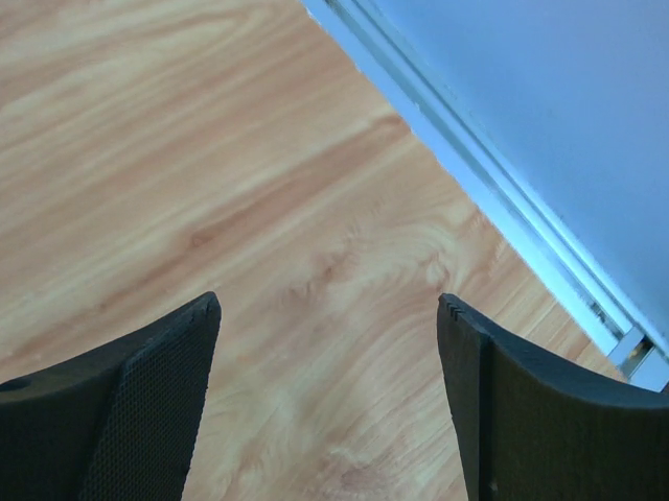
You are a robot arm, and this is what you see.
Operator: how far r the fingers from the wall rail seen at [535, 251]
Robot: roughly 0.195 metres
